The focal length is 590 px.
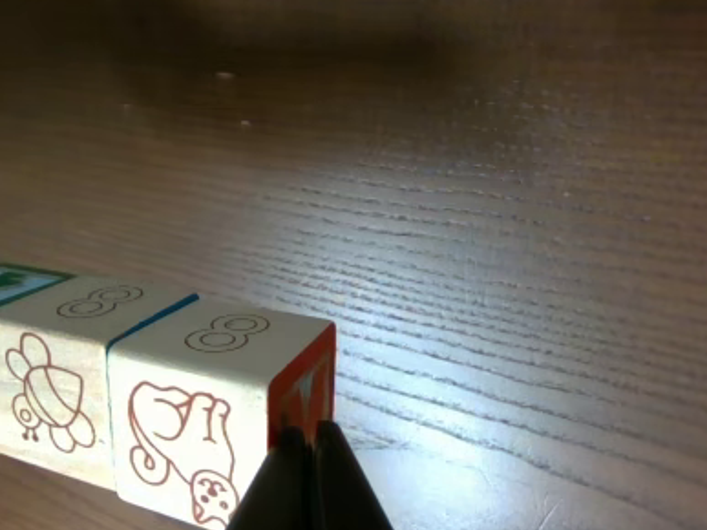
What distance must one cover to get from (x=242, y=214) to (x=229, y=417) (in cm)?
12.6

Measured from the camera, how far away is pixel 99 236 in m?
0.231

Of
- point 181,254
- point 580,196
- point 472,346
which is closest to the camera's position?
point 580,196

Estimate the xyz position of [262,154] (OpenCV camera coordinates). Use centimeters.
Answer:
(-3.2, -3.8, 20.2)

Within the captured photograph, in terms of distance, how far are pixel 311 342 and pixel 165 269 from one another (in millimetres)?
136

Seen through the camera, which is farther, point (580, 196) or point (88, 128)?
point (88, 128)

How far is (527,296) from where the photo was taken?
191 mm

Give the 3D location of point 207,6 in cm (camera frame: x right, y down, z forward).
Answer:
(-4.9, -8.6, 19.2)

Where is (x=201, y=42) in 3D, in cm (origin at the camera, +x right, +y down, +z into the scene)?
(-5.2, -7.6, 19.6)

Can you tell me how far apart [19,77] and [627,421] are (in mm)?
251

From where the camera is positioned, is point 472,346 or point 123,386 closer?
point 123,386

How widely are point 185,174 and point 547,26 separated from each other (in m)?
0.127

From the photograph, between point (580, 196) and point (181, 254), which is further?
point (181, 254)

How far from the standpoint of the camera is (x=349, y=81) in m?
0.186

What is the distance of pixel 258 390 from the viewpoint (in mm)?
92

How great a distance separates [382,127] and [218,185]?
0.208ft

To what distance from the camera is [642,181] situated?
17.2 centimetres

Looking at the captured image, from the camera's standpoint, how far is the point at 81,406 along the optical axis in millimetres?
102

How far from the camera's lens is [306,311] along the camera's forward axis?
0.214m

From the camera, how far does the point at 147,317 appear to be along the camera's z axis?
111mm

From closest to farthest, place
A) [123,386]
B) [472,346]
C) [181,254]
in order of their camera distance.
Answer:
1. [123,386]
2. [472,346]
3. [181,254]

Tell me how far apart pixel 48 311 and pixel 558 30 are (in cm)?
14.8

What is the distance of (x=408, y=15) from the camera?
0.176 m
